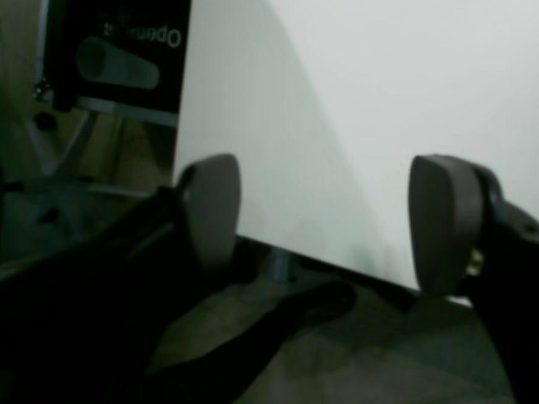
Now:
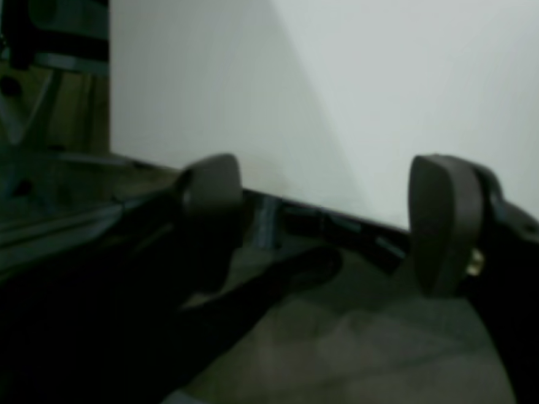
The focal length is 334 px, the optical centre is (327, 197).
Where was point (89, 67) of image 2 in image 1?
[126, 110]
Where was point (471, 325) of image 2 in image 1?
[488, 366]
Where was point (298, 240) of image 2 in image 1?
[314, 274]
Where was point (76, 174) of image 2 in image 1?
[102, 204]
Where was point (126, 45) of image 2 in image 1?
[190, 125]
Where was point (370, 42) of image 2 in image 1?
[402, 138]
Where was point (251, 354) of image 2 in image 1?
[263, 389]
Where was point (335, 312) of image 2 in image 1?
[349, 349]
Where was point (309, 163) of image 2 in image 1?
[347, 234]
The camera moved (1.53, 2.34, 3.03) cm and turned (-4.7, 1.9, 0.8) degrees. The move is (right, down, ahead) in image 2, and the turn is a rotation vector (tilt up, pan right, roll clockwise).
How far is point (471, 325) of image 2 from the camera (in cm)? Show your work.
Same point in image 1: (488, 366)
Lens distortion: small
With the camera's turn undone = (488, 366) rotated by (4.7, -1.9, -0.8) degrees = (471, 329)
Shift in y = 329 - 325 = 4 px, too small to triangulate
Depth ~ 87.6 cm
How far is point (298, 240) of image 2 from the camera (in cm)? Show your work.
Same point in image 1: (314, 274)
Lens distortion: small
With the camera's turn undone = (314, 274) rotated by (4.7, -1.9, -0.8) degrees = (304, 246)
Shift in x = 304 - 298 = 6 px, too small to triangulate
Depth ~ 102.1 cm
